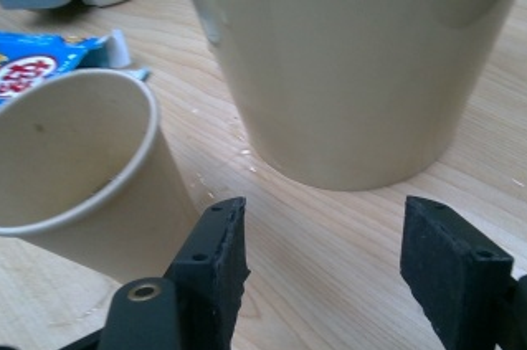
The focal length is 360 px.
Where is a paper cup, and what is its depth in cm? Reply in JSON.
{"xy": [66, 180], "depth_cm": 16.7}
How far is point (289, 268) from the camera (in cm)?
18.0
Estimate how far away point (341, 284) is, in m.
0.17
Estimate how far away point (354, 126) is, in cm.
15.9
